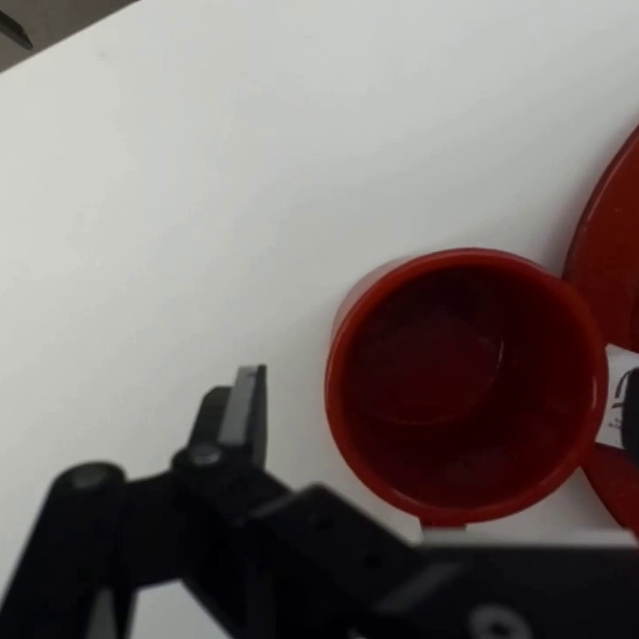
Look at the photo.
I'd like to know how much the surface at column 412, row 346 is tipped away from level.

1 degree

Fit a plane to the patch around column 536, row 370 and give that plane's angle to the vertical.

0 degrees

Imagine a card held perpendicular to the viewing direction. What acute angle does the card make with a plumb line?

82 degrees

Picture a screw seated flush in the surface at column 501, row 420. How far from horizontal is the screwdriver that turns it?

0 degrees

